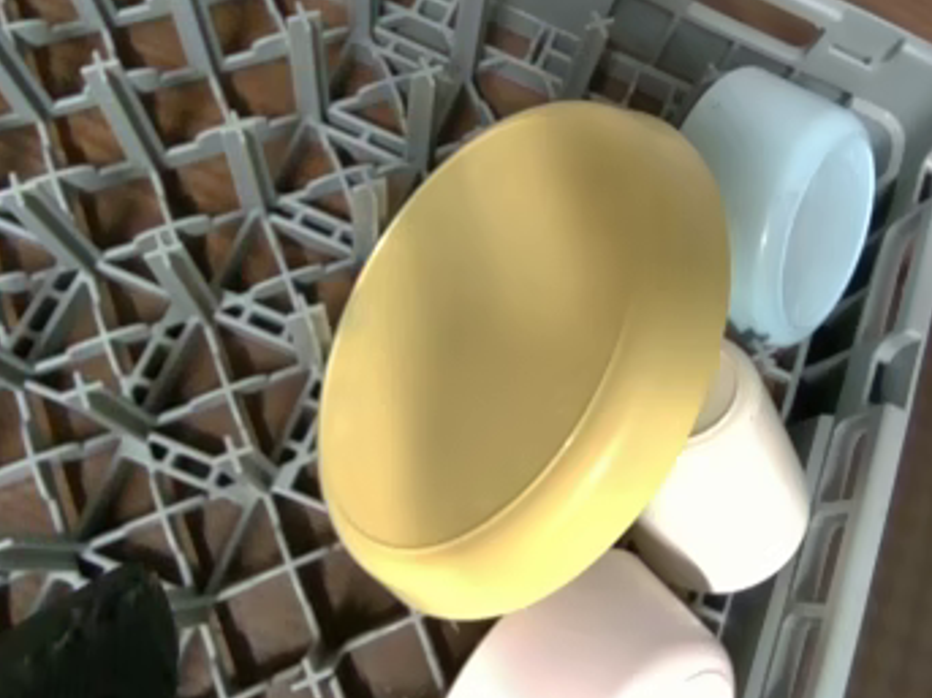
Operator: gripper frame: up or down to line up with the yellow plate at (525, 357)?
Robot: Down
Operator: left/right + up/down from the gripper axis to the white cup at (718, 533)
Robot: Right by 6.0 cm, then down by 14.5 cm
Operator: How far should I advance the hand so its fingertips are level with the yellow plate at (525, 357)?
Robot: Approx. 15.6 cm
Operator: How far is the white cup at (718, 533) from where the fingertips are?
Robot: Approx. 23.7 cm
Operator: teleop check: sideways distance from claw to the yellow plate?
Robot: Left by 0.7 cm
